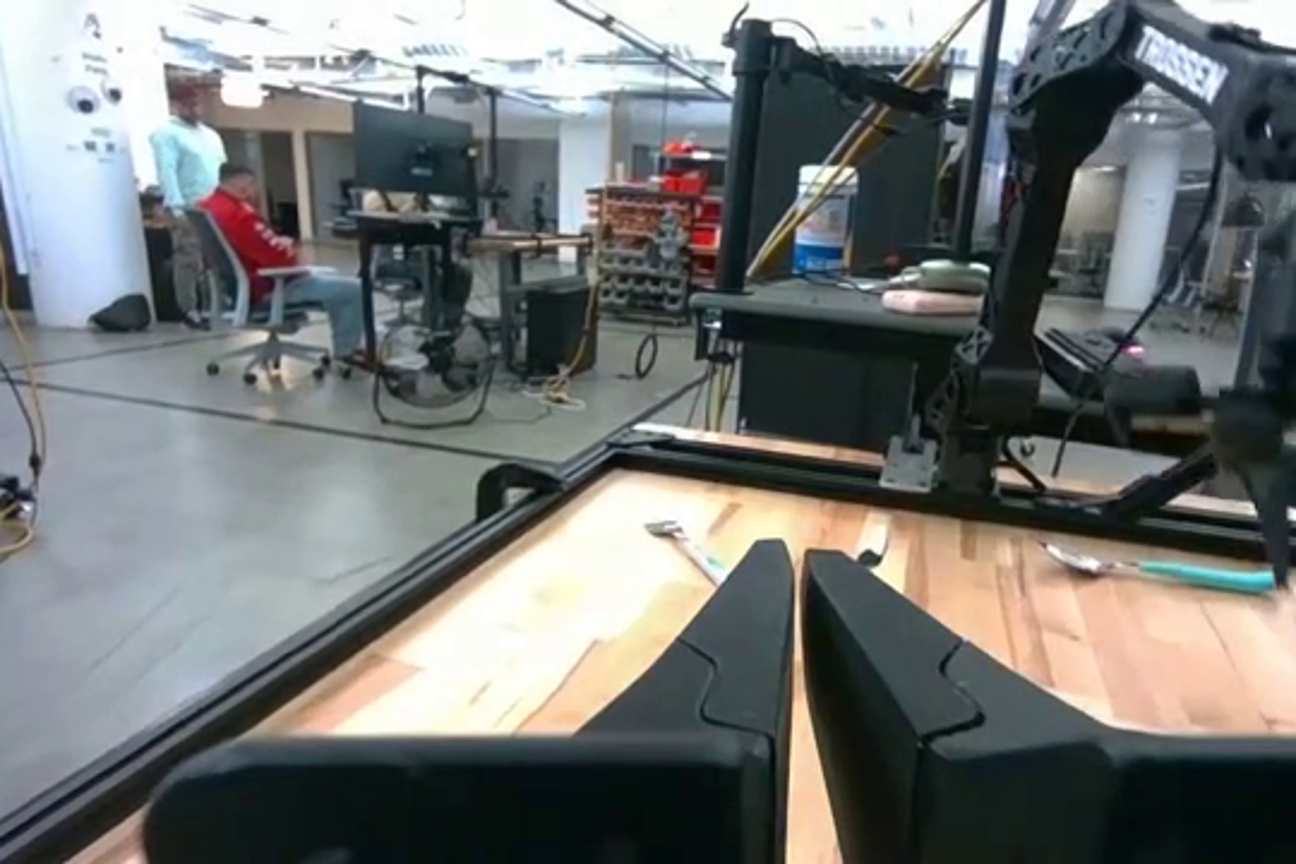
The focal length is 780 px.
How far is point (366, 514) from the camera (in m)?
2.44
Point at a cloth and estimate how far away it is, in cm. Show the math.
Location: (183, 142)
Opposite edges: (156, 169), (224, 155)
Span in pixels = √((224 − 156)² + (169 − 155)²) = 69 px
Real span ≈ 32.8 cm
Distance = focal length × real span ÷ span in pixels = 780 × 32.8 ÷ 69 = 370.8 cm
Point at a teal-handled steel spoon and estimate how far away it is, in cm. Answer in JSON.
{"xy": [1208, 577], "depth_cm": 61.4}
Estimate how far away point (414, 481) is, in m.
2.71
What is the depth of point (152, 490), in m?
2.53
